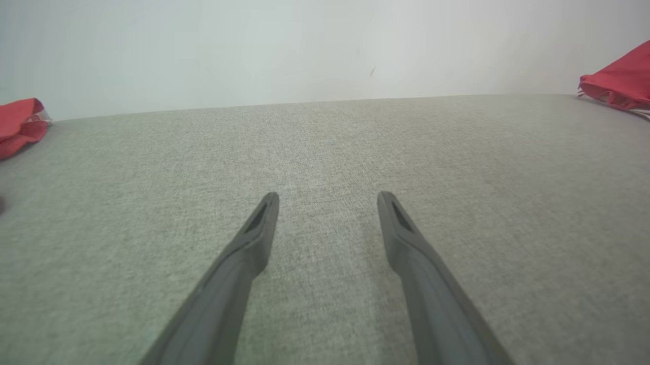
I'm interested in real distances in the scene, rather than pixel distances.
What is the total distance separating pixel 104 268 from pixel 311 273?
8.5 cm

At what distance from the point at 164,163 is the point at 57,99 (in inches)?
12.89

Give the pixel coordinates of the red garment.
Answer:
(616, 81)

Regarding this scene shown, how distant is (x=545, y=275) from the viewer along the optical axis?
0.102m

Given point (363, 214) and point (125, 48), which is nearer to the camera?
point (363, 214)

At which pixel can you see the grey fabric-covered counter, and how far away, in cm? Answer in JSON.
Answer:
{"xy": [325, 152], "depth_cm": 21.7}

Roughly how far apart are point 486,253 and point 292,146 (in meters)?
0.169

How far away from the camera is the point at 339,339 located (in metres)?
0.080

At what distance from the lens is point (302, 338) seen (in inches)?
3.16

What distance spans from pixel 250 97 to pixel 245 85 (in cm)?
2.1

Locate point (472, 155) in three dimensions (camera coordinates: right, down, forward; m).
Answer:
(0.131, -0.033, 0.218)

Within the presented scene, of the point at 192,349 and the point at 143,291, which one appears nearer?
the point at 192,349

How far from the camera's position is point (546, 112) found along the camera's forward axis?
329 millimetres

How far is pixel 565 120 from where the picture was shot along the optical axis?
30.9 cm

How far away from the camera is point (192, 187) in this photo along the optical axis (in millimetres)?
172

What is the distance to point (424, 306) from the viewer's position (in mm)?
83

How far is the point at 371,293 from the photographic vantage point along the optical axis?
0.304 ft

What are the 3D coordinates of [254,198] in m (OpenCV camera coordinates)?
(-0.047, 0.004, 0.164)

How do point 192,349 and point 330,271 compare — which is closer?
point 192,349
